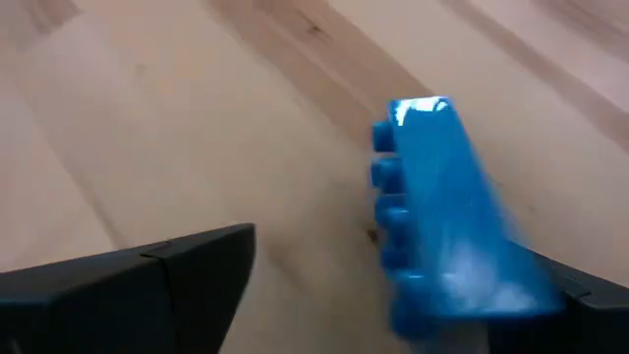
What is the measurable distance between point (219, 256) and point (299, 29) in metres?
0.095

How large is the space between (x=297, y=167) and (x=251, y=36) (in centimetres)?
6.1

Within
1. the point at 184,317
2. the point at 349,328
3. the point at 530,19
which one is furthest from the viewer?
the point at 530,19

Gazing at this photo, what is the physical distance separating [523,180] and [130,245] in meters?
0.137

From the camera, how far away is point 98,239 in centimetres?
11.5

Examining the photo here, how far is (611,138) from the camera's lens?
104mm

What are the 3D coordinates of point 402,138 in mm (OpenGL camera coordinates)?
(21, 10, -77)

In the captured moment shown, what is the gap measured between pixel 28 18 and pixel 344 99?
155 millimetres

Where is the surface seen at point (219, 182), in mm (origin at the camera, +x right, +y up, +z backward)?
(-36, -1, -116)

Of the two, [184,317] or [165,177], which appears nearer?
[184,317]

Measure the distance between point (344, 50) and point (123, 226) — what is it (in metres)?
0.106

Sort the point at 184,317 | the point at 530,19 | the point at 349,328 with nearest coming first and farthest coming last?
the point at 184,317 → the point at 349,328 → the point at 530,19

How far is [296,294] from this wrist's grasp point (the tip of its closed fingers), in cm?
2.6

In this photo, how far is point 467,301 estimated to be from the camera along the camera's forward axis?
6.0 cm

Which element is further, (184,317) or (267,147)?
(267,147)

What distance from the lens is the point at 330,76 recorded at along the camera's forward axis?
0.399ft

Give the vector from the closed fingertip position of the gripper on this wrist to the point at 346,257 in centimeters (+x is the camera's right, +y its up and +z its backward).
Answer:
(-0.1, -0.6, 0.6)

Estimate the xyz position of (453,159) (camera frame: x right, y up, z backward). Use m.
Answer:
(0.031, 0.005, -0.073)

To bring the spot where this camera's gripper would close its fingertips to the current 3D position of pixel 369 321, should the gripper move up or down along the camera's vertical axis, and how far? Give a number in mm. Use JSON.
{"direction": "down", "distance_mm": 25}

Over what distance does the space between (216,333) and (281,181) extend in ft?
0.173

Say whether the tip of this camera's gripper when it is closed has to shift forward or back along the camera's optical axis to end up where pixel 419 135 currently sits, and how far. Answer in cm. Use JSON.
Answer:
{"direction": "back", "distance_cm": 3.2}

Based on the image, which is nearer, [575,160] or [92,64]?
[575,160]

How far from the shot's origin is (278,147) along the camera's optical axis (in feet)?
0.383

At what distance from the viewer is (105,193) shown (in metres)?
0.120

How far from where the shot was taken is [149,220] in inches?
4.53

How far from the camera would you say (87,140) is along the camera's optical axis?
0.417 feet

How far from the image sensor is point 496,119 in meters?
0.110
